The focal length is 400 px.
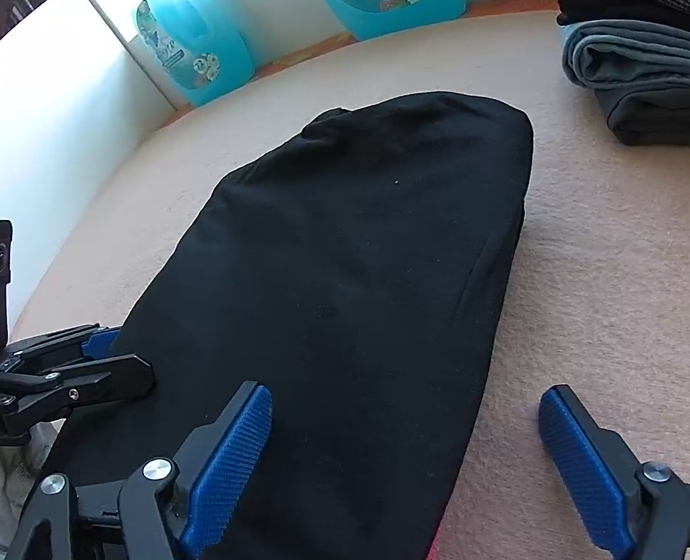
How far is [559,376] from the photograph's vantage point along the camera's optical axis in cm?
11.6

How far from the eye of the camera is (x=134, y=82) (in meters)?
0.645

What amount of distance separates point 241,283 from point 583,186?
0.526ft

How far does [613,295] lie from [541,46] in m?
0.222

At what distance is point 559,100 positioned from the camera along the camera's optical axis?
196 mm

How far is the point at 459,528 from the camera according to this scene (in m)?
0.103

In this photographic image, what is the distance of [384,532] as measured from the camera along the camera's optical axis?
0.094 metres

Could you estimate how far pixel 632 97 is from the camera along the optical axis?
13.2cm

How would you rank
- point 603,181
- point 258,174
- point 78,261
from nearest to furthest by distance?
point 603,181, point 258,174, point 78,261

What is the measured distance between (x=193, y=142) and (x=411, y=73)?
0.293 meters

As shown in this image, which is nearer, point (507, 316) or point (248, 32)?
point (507, 316)

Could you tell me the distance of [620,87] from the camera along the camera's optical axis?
0.142 meters

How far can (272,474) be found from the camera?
117mm

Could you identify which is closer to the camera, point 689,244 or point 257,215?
point 689,244

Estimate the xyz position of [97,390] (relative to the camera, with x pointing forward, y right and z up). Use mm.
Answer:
(154, -116, -49)

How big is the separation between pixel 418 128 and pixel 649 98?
0.360 ft

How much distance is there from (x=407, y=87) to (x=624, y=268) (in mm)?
217

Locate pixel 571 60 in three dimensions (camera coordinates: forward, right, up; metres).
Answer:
(0.157, 0.111, 0.114)

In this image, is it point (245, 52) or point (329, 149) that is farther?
point (245, 52)

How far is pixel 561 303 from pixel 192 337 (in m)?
0.154

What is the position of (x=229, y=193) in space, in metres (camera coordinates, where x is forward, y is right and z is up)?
(0.213, -0.065, 0.048)

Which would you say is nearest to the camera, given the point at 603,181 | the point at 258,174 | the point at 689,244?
the point at 689,244

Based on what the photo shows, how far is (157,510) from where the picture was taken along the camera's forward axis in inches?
2.41
